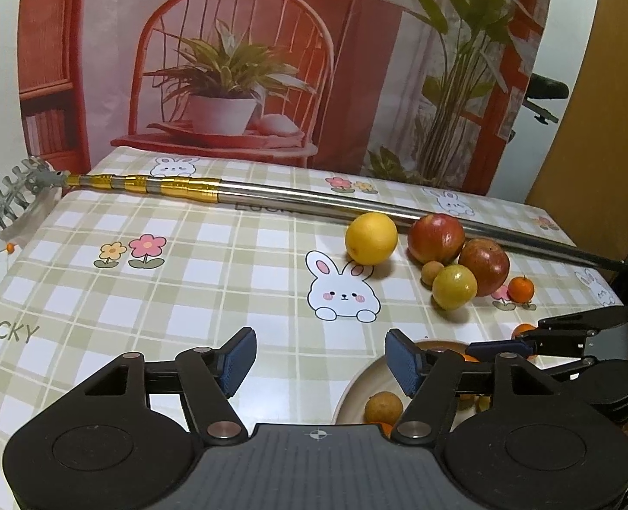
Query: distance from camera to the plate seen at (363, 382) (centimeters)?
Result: Around 21.5 cm.
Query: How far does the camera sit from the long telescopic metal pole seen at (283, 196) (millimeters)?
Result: Around 390 mm.
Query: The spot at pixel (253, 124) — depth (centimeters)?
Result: Around 63.5 cm.
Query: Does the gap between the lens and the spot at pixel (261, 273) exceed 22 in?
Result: No.
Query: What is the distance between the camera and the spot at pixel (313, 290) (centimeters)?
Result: Around 30.8 cm.
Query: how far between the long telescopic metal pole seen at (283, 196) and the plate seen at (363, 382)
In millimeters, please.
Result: Around 250 mm.
